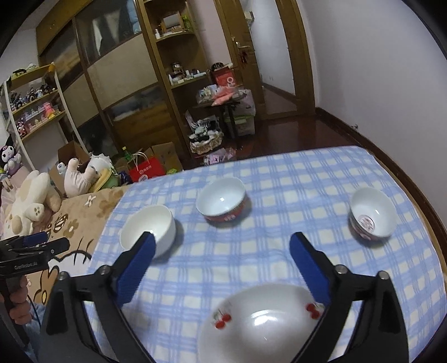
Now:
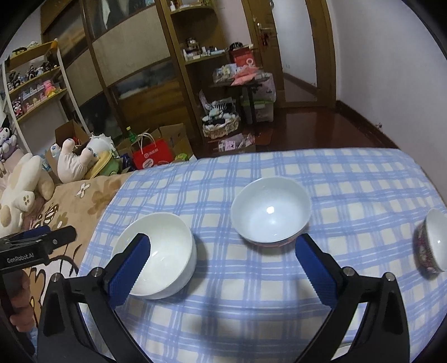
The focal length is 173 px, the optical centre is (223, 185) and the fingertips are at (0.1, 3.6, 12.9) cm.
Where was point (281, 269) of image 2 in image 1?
[230, 236]
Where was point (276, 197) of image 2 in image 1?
[230, 191]
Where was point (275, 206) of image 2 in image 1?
[229, 197]
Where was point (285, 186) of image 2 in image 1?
[237, 183]
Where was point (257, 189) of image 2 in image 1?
[217, 186]
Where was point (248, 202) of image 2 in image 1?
[211, 194]
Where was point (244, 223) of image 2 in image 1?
[207, 209]
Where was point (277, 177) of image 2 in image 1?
[232, 178]
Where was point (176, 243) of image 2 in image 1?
[163, 225]
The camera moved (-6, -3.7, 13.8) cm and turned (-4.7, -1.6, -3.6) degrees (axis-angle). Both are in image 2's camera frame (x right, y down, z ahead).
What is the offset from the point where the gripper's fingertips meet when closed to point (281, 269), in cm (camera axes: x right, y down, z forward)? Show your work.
Same point in image 1: (230, 236)
Lens distortion: too large to triangulate
Depth by eye ≈ 20.0 cm
Right of the camera ≈ 7.7 cm
Down from the camera ≈ 11.2 cm
Offset = (right, down, depth) - fingertips = (7.7, 11.2, 20.0) - (0.1, 3.6, 12.9) = (7.6, 7.6, 7.1) cm
Is that point where the fingertips would close? no
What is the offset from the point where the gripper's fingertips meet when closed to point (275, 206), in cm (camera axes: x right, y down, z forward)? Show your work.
Same point in image 1: (229, 197)
Lens distortion: too large to triangulate
Depth by eye ≈ 26.0 cm
Right of the camera ≈ 8.3 cm
Down from the camera ≈ 3.3 cm
Offset = (right, down, depth) - fingertips = (8.3, 3.3, 26.0) - (0.1, 3.6, 12.9) = (8.2, -0.3, 13.1) cm
Is that point where the fingertips would close? no
